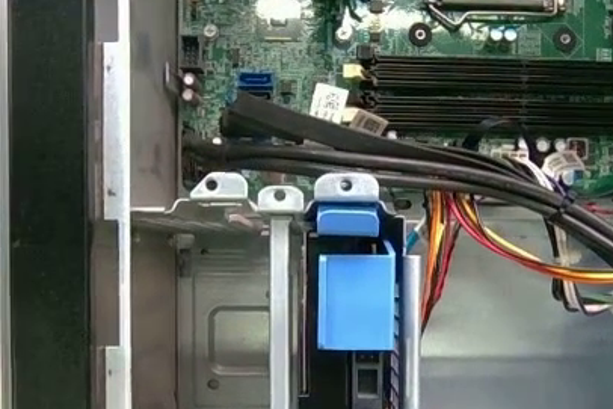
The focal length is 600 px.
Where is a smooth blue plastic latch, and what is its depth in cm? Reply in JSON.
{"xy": [357, 282], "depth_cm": 16.2}
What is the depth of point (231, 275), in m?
0.314
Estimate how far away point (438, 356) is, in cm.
32.3
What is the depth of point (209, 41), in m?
0.296
